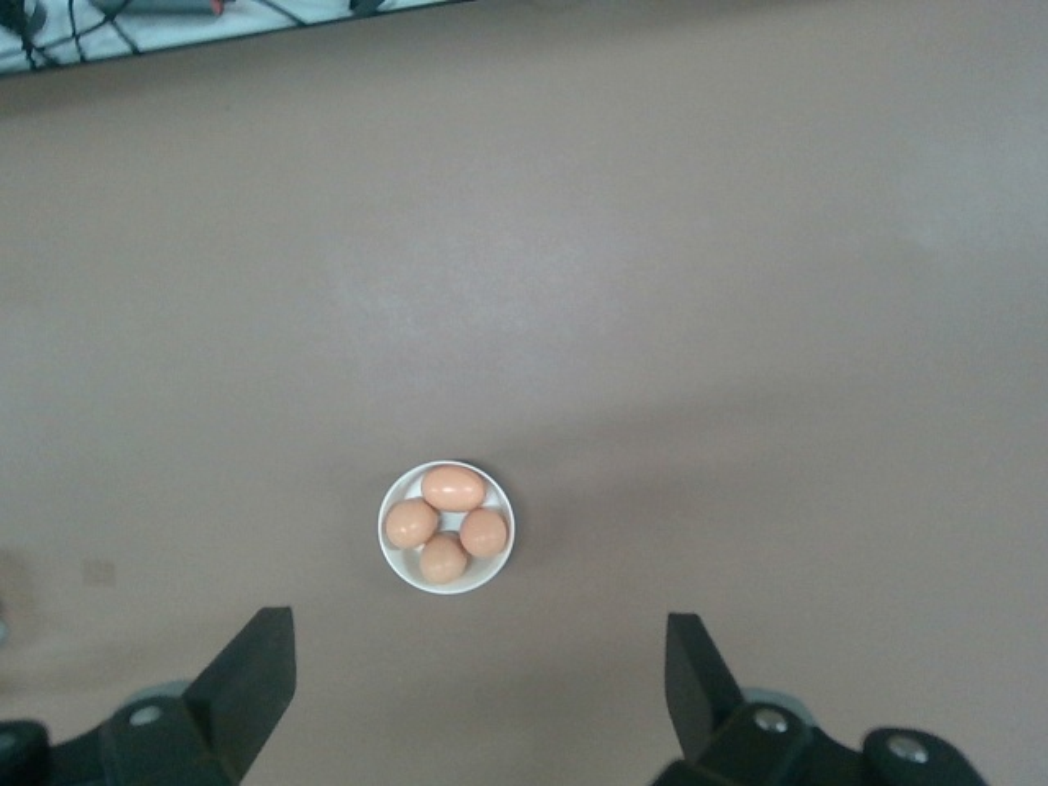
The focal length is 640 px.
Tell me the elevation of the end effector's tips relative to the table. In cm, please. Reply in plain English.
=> I'd estimate 43.3 cm.
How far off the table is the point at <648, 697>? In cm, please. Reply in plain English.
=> It's 0.0 cm up.
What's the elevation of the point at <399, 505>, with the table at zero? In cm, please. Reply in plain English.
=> Its height is 3.5 cm.
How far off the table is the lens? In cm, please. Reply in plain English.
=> It's 59.2 cm up.
